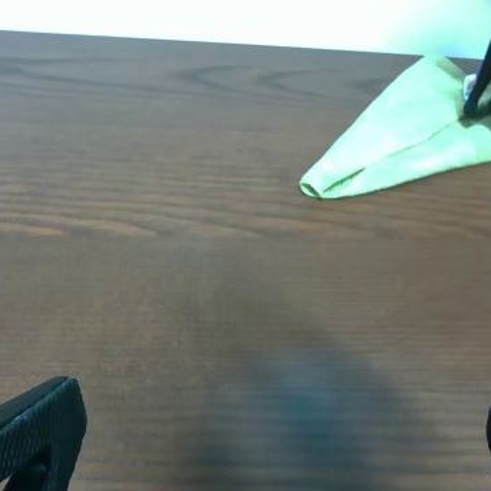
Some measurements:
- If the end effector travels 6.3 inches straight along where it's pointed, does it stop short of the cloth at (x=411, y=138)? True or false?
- true
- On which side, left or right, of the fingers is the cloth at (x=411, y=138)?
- right
